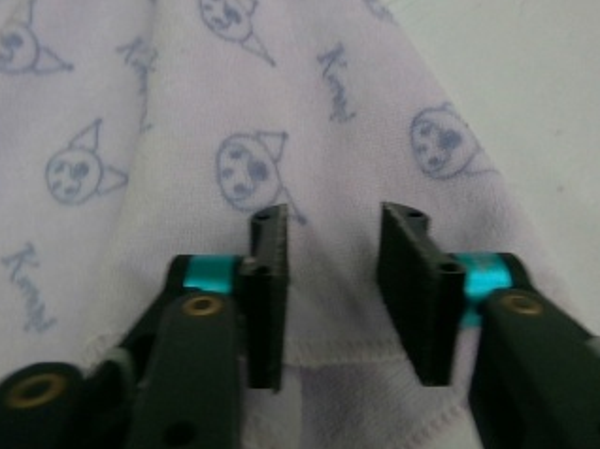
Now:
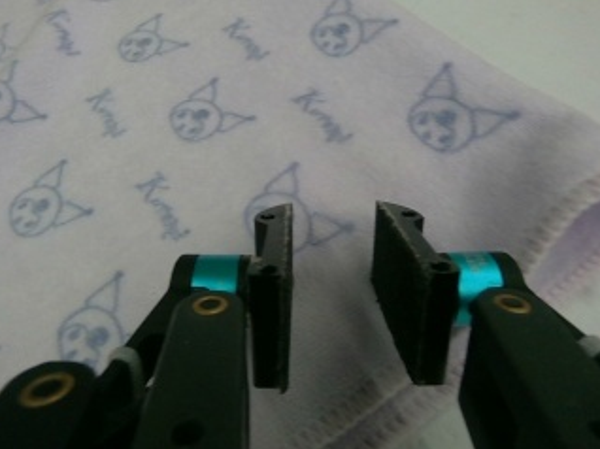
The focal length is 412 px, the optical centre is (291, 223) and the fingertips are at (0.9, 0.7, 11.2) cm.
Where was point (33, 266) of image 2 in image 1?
[79, 237]
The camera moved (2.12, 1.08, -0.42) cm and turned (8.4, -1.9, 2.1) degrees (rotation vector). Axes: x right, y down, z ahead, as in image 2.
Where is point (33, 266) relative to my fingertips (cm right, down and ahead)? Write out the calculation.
Match in image 1: (79, 237)
Lens distortion: small
With the camera's turn undone = (79, 237) rotated by (-8.4, 1.9, -2.1) degrees = (94, 305)
Disparity in x = 94 − 33 = 61 px
Pixels from centre = 94 − 291 = -197 px
Depth = (focal length × move right − pixels from centre × move ahead) ÷ disparity = (412 × 2.12 − (-197) × (-0.42)) ÷ 61 = (873.44 − 82.74) ÷ 61 = 790.7 ÷ 61 = 13.0 cm
Right of the camera ≈ -8.3 cm
Down from the camera ≈ 1.4 cm
From the fingertips = (right, down, depth) − fingertips = (-8.3, 1.4, 13.0) − (0.9, 0.7, 11.2) = (-9.2, 0.7, 1.8) cm
Would closing now pinch that exact spot? no
